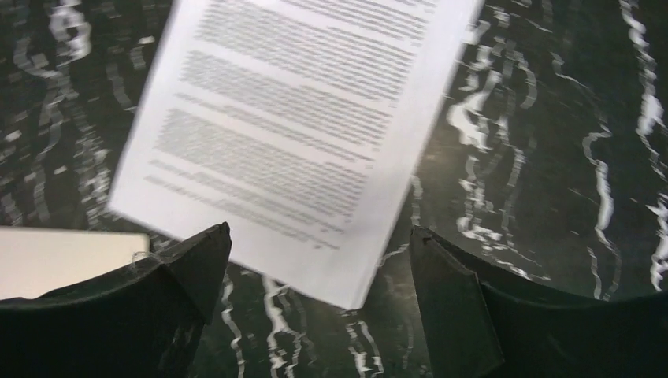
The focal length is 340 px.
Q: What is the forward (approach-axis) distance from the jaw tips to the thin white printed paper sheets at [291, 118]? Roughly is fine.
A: Approx. 127 mm
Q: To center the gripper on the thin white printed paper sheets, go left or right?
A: Left
